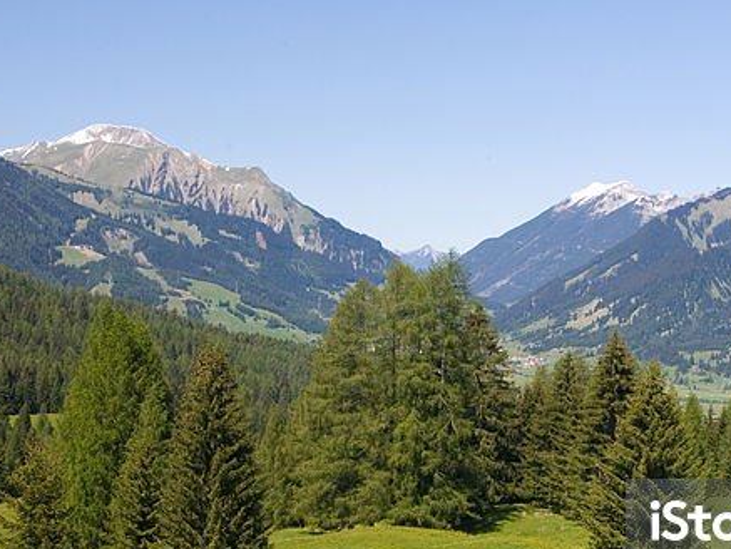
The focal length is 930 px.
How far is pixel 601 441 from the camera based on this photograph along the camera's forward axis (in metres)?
47.6

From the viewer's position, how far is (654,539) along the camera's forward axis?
106 ft

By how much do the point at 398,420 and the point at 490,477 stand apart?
9079 millimetres

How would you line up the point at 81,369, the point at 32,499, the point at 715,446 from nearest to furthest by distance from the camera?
the point at 32,499 → the point at 81,369 → the point at 715,446

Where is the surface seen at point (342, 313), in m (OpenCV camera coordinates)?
(-1.24, 2.38, 54.02)

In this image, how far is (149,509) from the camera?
33962mm

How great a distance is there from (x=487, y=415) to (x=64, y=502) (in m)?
30.0

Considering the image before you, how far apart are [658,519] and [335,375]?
24417 millimetres

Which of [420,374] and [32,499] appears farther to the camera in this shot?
[420,374]

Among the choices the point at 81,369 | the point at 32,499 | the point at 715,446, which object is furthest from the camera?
the point at 715,446

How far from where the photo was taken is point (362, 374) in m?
52.9

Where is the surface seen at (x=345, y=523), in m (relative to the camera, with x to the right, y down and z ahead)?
(-1.07, 13.97, 51.48)

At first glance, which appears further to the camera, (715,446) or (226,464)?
(715,446)

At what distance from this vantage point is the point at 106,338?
4538 cm

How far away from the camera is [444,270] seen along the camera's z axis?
54930 millimetres

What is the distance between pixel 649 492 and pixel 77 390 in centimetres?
2628

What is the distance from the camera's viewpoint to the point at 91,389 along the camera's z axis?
146 ft

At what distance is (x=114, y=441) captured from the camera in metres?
43.7

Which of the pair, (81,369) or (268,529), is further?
(81,369)

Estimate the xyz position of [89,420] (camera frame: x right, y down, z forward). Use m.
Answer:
(-12.62, 6.89, 44.10)

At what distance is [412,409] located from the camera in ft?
169

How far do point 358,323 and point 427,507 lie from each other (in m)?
11.7

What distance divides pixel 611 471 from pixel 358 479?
20308 mm
